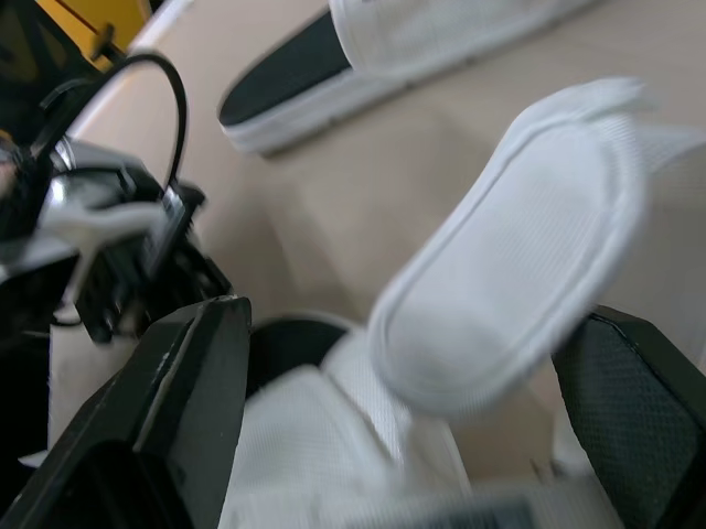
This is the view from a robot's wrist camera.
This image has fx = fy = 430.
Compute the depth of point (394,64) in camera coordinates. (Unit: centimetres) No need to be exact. Approx. 23 cm
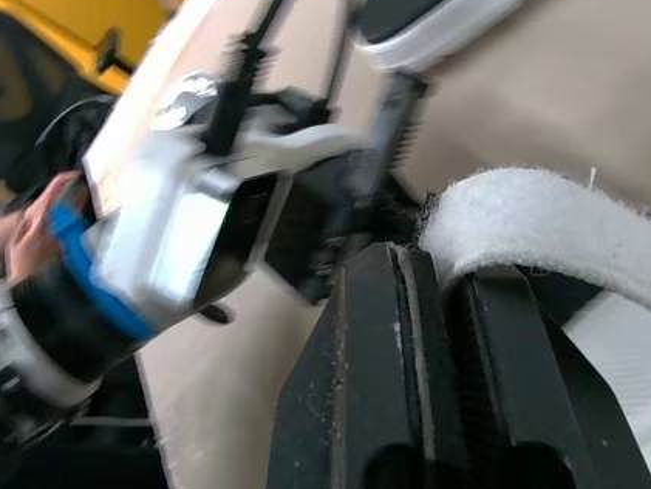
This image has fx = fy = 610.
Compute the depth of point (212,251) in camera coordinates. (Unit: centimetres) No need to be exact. Approx. 17 cm
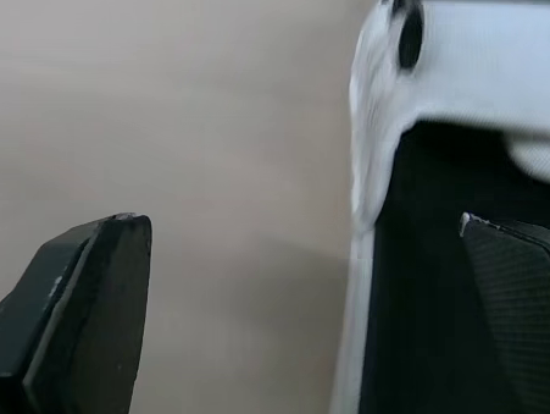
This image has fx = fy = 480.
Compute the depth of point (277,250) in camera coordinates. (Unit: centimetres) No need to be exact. Approx. 14 cm
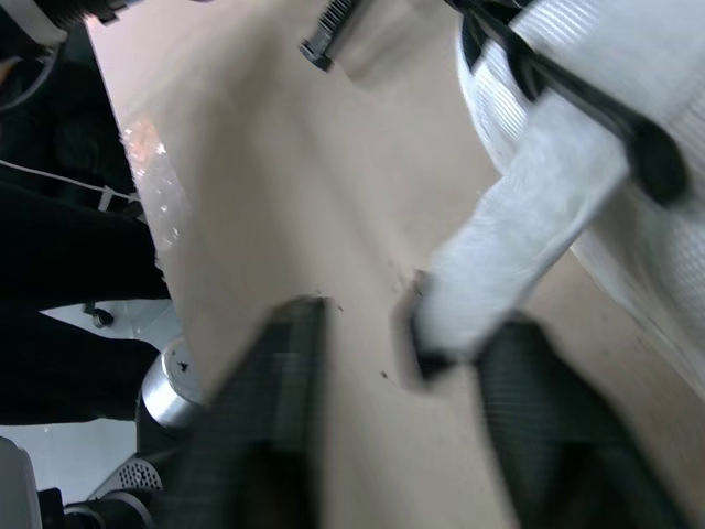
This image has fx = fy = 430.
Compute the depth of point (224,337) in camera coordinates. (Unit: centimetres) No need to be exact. Approx. 19 cm
